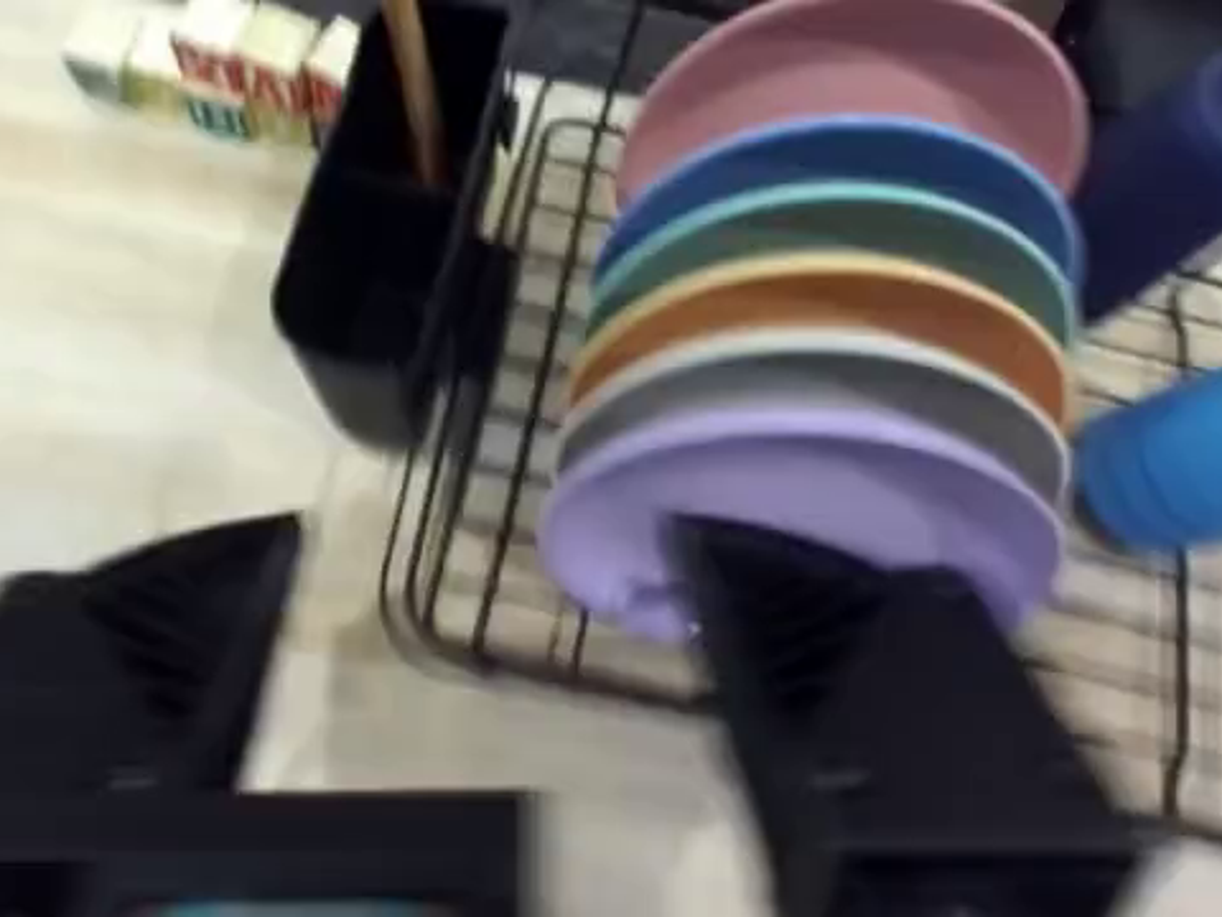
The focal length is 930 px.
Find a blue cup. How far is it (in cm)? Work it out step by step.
Position in the image: (1185, 156)
Edge pixels: (1131, 113), (1217, 237)
Size in pixels = √((1217 − 1131)² + (237 − 113)²) = 151 px
Real size ≈ 5.6 cm
Depth = focal length × real size ÷ size in pixels = 930 × 5.6 ÷ 151 = 34.5 cm
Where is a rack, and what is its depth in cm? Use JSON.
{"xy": [1139, 648], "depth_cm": 42.7}
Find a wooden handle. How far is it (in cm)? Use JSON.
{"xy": [426, 141], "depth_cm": 35.9}
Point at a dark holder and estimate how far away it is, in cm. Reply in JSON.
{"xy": [375, 294], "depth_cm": 39.7}
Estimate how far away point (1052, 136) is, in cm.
34.4
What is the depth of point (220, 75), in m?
0.42
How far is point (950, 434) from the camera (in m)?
0.26
